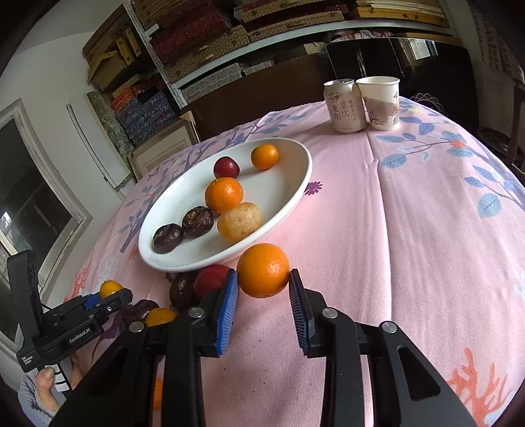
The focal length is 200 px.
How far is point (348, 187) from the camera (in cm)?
20.8
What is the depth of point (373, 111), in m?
0.248
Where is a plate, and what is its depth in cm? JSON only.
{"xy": [276, 189], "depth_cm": 24.7}
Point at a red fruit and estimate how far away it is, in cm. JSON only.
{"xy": [225, 166], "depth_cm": 28.7}
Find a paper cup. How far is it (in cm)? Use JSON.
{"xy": [380, 92], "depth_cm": 21.3}
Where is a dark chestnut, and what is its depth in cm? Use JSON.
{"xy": [197, 221], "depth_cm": 22.5}
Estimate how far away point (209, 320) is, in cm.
7.6
